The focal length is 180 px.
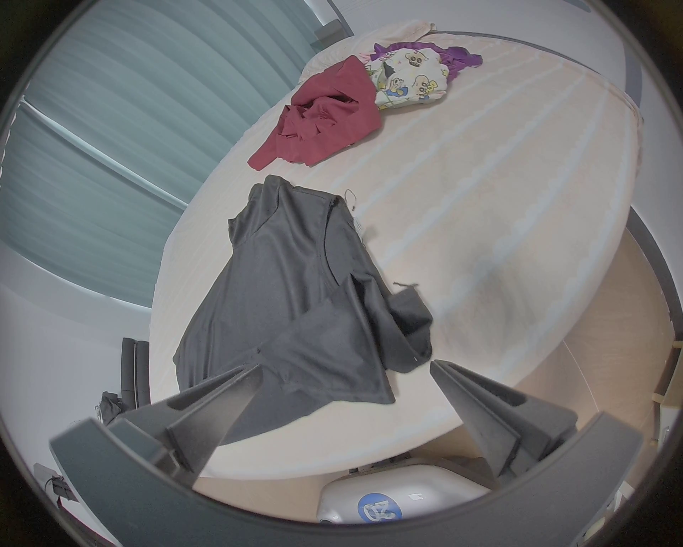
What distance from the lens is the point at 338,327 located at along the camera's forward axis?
0.188 meters

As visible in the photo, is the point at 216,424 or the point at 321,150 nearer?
the point at 216,424

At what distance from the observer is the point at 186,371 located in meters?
0.337

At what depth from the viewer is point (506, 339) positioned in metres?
0.118

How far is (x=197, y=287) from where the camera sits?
0.432m

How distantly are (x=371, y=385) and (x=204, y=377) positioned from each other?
13.71 inches

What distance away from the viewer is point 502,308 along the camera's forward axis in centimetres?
12.5

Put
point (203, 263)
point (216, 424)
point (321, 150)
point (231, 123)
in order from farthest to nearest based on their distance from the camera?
point (231, 123)
point (203, 263)
point (321, 150)
point (216, 424)

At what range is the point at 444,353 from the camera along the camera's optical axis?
0.140m

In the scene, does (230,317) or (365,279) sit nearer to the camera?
(365,279)

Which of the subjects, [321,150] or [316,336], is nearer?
[316,336]

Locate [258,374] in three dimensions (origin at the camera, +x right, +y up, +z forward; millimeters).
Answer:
(-43, -52, 84)

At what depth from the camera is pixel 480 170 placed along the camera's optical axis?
0.167 meters

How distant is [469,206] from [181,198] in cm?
191.2

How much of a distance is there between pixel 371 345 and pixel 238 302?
0.812 feet

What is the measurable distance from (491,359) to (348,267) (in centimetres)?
16.7

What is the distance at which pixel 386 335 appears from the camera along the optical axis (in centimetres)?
15.4

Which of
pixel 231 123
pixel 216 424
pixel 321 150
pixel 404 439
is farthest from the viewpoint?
pixel 231 123

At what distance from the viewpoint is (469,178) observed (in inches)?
6.77

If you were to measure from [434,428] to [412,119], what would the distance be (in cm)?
41.7

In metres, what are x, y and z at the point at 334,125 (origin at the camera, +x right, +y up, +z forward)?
(-0.012, 0.240, 0.250)

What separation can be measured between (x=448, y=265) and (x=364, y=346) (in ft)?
0.362

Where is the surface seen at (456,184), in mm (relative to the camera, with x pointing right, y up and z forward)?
(131, 102, 178)
